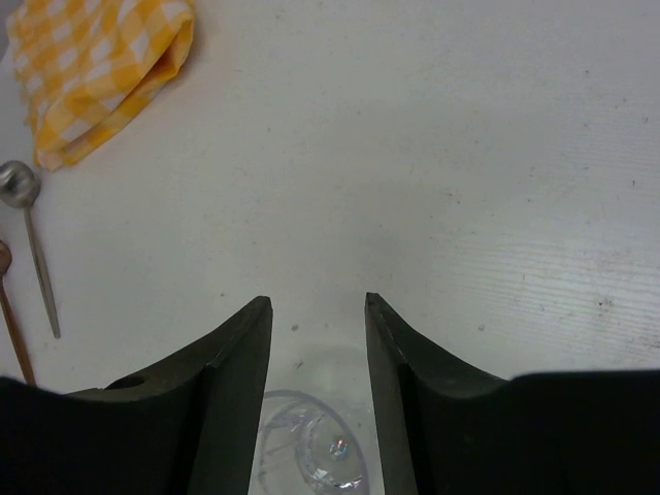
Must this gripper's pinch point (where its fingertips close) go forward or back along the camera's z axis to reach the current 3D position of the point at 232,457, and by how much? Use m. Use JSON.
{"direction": "back", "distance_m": 0.061}

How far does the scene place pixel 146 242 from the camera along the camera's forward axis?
1.207 ft

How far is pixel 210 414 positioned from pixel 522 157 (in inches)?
10.55

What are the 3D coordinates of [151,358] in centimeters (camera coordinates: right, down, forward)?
(-15.0, 8.9, 33.6)

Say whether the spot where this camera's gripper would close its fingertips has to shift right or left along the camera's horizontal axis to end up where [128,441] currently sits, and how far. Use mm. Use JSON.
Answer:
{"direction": "left", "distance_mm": 20}

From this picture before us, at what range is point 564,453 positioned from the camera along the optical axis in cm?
3.0

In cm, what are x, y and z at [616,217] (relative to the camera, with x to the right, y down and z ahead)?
(17.4, -2.1, 24.7)

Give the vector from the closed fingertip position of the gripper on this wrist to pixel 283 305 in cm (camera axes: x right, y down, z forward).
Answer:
(-3.2, 2.2, 15.8)

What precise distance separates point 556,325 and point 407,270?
96 millimetres

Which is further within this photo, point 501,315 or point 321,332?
point 321,332

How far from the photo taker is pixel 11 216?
443mm

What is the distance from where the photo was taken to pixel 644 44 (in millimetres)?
265

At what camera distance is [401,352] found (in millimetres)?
90

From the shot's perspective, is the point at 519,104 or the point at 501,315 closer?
the point at 501,315

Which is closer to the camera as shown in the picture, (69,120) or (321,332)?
(321,332)

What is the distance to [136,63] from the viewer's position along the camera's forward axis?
14.64 inches

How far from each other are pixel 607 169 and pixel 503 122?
0.238 ft

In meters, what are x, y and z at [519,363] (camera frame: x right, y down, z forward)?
(0.113, 0.068, 0.245)

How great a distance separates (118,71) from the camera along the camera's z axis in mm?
374

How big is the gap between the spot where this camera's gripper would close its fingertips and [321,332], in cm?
14.8

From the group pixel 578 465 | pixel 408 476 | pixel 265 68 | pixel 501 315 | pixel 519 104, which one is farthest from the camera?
pixel 265 68

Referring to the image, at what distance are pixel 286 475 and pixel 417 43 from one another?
1.092 feet

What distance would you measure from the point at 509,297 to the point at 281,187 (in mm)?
190

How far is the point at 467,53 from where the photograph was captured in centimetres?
30.2

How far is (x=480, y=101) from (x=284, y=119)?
158mm

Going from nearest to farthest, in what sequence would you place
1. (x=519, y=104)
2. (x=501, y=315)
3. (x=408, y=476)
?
(x=408, y=476)
(x=501, y=315)
(x=519, y=104)

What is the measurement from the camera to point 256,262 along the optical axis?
0.324 m
